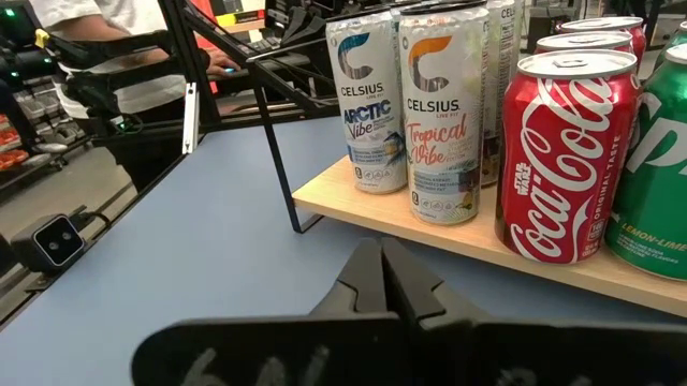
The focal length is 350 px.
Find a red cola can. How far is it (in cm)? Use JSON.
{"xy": [564, 156], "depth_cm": 18.4}
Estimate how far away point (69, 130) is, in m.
3.51
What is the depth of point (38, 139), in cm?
317.8
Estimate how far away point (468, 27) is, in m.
0.20
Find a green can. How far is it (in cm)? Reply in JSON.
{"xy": [649, 182], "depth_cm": 18.7}
